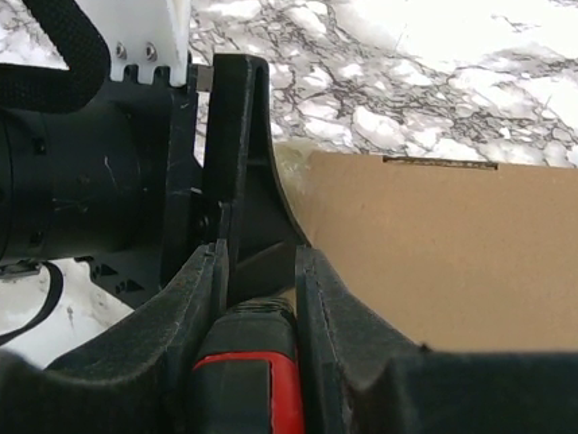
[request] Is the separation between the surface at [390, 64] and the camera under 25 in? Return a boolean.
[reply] True
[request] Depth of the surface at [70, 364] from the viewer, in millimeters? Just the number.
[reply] 73
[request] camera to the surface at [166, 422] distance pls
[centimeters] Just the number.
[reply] 7.4
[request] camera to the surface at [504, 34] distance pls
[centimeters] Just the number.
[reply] 36.8
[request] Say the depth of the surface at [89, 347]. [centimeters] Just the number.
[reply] 8.3
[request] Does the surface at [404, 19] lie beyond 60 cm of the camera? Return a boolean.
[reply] False
